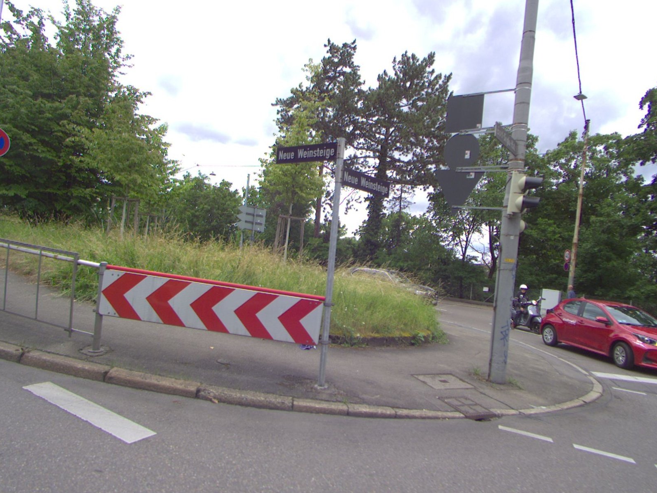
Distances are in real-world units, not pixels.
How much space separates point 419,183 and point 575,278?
1467 cm

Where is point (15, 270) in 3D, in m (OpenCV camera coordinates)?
(-6.80, 0.51, 8.78)

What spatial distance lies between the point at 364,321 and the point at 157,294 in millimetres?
3984

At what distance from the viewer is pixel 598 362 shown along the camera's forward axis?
10.3 meters

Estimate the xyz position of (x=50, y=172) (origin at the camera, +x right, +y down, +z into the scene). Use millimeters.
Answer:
(-12540, -3201, 18330)

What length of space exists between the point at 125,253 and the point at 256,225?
10862 mm

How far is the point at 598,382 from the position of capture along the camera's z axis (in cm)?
782

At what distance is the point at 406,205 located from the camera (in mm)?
37861

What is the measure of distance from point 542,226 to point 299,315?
25.2 metres

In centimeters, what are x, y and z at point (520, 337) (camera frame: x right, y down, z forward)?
(642, 292, 1348)

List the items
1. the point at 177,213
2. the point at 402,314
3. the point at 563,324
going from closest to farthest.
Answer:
the point at 402,314 < the point at 563,324 < the point at 177,213

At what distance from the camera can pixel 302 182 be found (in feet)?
36.5

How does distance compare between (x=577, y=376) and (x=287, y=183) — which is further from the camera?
(x=287, y=183)

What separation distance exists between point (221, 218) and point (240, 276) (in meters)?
39.8

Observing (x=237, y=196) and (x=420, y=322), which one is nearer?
(x=420, y=322)

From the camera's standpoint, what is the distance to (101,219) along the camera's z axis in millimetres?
19201

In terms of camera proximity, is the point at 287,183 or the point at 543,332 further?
the point at 543,332

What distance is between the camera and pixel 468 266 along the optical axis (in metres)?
25.4

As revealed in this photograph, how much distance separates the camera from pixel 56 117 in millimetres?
17542

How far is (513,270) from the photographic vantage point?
6.13 metres

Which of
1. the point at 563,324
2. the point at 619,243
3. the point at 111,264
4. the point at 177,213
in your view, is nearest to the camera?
the point at 111,264

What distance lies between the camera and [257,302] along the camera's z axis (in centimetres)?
452

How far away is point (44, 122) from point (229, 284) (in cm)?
1505
